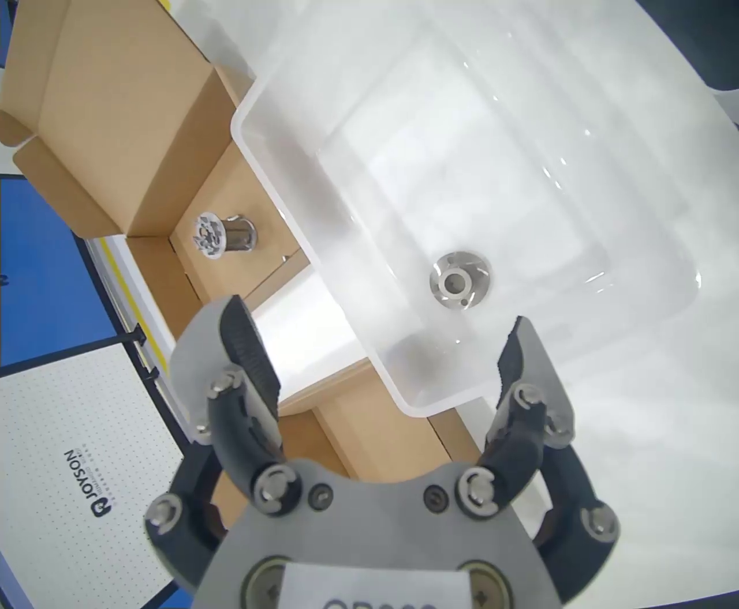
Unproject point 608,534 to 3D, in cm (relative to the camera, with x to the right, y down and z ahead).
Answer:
(5.9, 5.5, 6.0)

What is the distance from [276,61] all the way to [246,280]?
249mm

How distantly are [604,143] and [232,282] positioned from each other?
430mm

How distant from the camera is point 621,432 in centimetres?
22.9

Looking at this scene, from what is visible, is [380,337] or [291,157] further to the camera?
[291,157]

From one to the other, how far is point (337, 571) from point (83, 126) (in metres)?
0.556

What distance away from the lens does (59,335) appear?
135.8cm

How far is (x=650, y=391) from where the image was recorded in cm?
21.3

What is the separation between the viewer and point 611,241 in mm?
205

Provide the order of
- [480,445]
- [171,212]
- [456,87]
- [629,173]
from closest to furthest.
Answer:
[629,173] → [456,87] → [480,445] → [171,212]

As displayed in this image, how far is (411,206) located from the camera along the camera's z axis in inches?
10.49

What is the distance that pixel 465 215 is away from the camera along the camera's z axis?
24.8 cm

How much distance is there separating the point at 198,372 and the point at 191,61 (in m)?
0.345

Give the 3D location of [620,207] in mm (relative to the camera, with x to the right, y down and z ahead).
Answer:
(196, -76, 198)

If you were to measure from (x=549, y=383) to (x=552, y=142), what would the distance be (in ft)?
0.699

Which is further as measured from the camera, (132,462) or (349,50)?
(132,462)

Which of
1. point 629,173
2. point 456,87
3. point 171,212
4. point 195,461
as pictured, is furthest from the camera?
point 171,212

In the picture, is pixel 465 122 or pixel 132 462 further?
pixel 132 462

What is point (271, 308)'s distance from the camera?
14.78 inches

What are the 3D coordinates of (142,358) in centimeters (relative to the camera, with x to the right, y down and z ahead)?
(-113.2, 26.2, 137.8)

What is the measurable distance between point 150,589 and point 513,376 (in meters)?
1.913

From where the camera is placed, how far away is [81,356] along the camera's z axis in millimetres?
1281

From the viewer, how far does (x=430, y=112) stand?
0.241m
